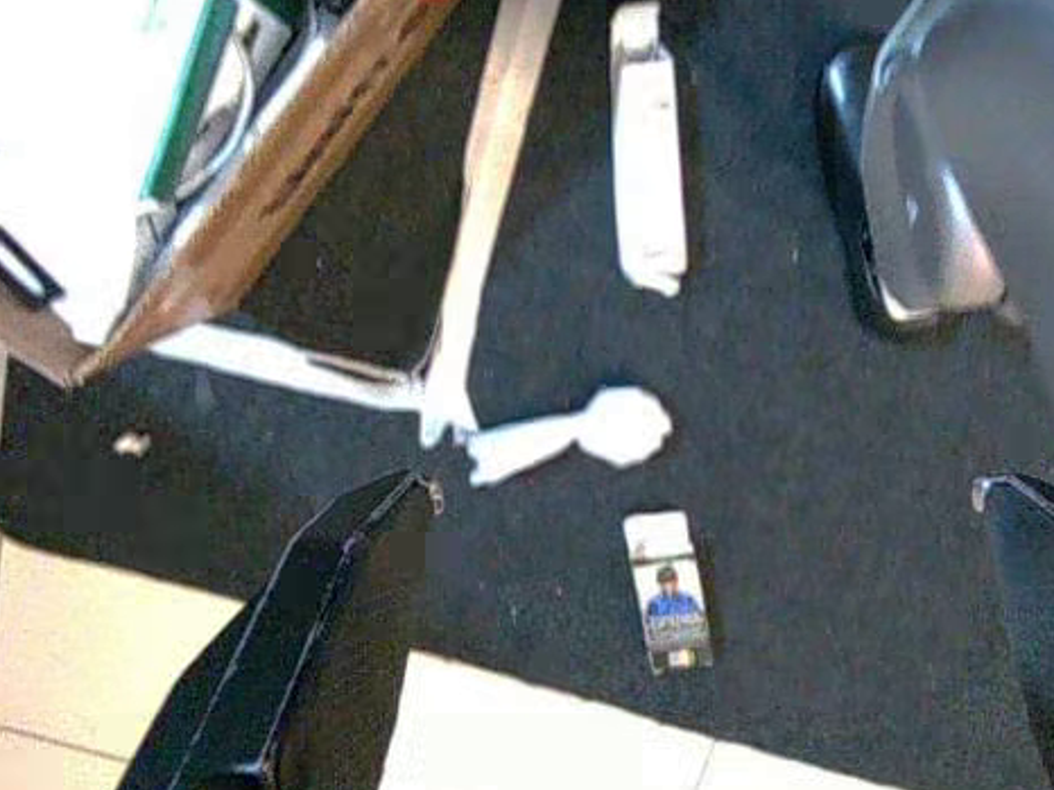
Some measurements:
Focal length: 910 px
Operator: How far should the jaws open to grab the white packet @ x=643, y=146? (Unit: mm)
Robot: 43
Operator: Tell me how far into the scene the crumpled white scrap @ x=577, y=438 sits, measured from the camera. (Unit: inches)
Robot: 24.5
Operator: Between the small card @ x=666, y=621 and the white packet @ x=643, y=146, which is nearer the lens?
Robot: white packet
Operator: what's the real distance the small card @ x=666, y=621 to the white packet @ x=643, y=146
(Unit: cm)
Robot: 33.7
